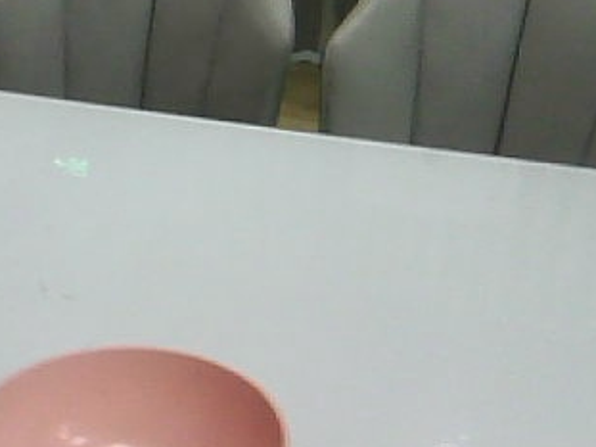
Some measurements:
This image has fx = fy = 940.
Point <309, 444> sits 47.7cm from the camera.
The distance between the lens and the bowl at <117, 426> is 42.3cm.
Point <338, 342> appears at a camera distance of 57.7cm.
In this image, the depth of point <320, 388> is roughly 52.8cm.
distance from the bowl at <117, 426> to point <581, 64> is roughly 100.3cm
